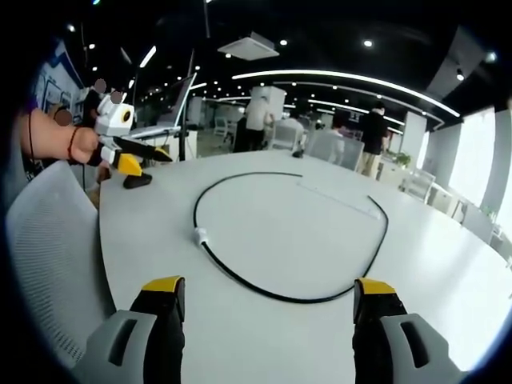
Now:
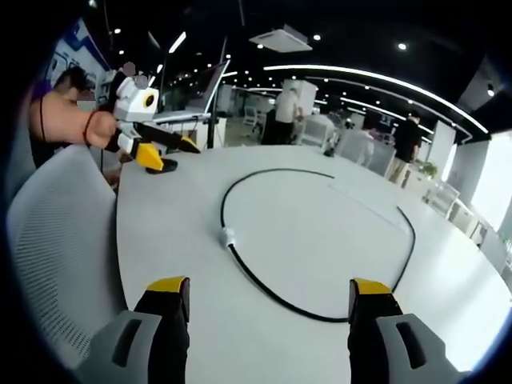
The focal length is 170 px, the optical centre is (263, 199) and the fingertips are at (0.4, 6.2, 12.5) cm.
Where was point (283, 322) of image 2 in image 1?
[265, 311]
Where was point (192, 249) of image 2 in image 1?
[170, 250]
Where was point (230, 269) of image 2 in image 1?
[205, 265]
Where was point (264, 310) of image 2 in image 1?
[245, 301]
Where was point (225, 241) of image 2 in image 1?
[198, 240]
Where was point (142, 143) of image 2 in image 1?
[122, 153]
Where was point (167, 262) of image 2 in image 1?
[150, 265]
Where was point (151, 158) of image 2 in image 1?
[132, 166]
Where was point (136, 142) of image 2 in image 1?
[117, 153]
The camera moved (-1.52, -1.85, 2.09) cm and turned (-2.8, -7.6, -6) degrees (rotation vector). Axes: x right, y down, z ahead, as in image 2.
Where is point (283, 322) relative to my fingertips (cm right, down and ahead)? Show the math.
Match in image 1: (265, 311)
Lens distortion: too large to triangulate
Depth ≈ 15.4 cm
Right of the camera ≈ 2.3 cm
Down from the camera ≈ 14.0 cm
From the fingertips = (right, down, depth) - fingertips = (2.3, 14.0, 15.4) - (0.4, 6.2, 12.5) = (1.9, 7.8, 2.9) cm
Between the fingers? no
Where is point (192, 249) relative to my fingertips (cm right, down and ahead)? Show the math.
Match in image 1: (170, 250)
Lens distortion: too large to triangulate
Depth ≈ 22.6 cm
Right of the camera ≈ -10.4 cm
Down from the camera ≈ 7.3 cm
From the fingertips = (right, down, depth) - fingertips = (-10.4, 7.3, 22.6) - (0.4, 6.2, 12.5) = (-10.8, 1.1, 10.1) cm
Between the fingers? no
